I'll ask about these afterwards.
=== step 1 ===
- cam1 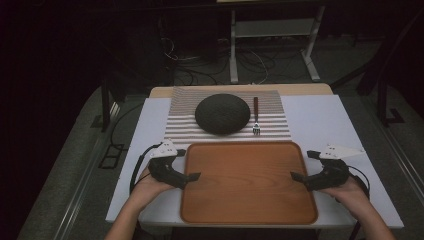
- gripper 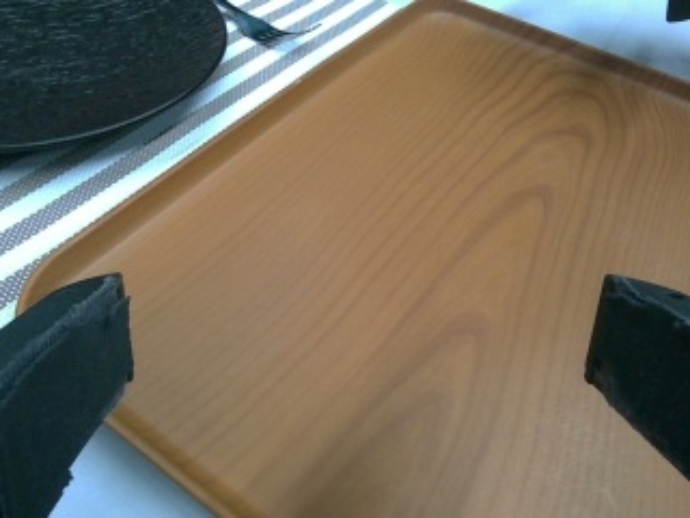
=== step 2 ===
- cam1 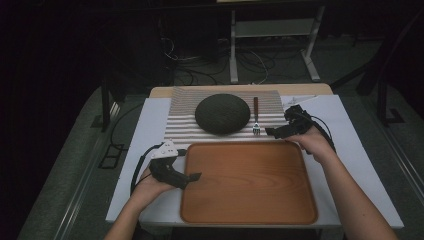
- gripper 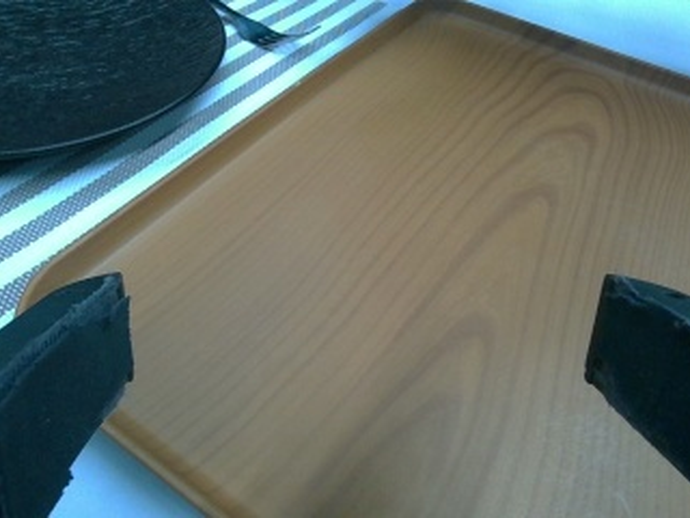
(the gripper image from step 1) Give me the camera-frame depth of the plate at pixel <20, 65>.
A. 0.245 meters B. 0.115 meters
A. 0.245 meters
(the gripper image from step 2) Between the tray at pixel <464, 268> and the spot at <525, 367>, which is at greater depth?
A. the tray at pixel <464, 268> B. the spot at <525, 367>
A. the tray at pixel <464, 268>
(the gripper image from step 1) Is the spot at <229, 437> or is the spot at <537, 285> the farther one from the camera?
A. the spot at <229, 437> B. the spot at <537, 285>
B. the spot at <537, 285>
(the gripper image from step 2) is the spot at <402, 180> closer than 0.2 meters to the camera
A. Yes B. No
B. No
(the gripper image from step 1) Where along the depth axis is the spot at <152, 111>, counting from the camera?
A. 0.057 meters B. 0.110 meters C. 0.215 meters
C. 0.215 meters
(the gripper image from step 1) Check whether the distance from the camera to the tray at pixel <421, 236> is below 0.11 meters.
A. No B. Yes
A. No
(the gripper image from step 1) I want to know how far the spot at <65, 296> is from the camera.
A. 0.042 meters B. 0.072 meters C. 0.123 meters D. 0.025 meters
B. 0.072 meters
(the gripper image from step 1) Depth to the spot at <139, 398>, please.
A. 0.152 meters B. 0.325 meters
A. 0.152 meters
